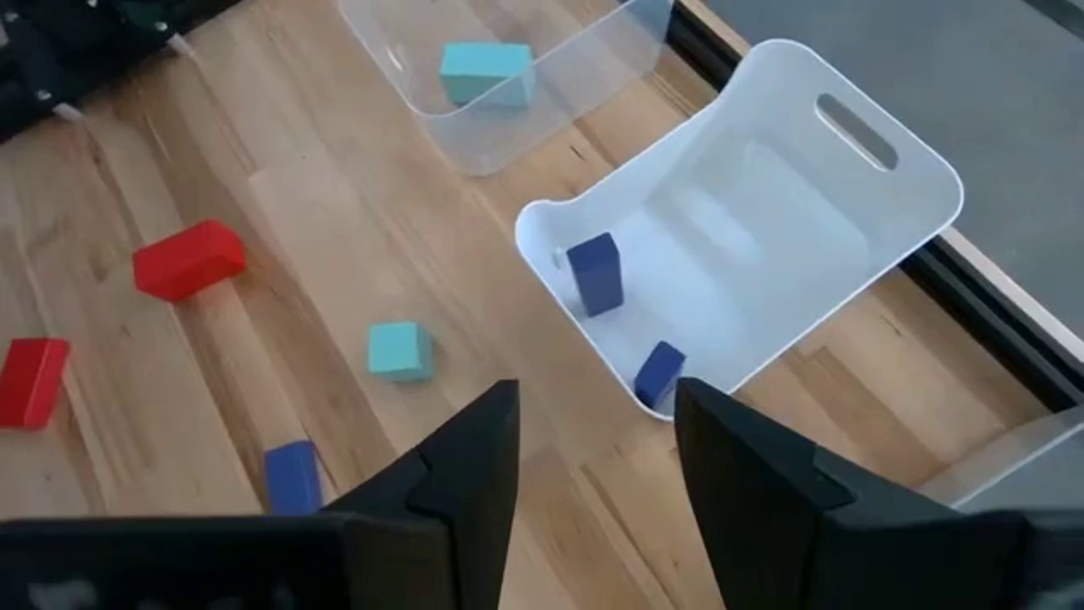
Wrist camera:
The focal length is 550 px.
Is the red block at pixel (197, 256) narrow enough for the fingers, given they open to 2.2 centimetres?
No

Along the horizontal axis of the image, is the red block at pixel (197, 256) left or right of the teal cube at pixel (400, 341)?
Left

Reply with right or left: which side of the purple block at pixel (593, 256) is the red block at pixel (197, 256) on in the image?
Left

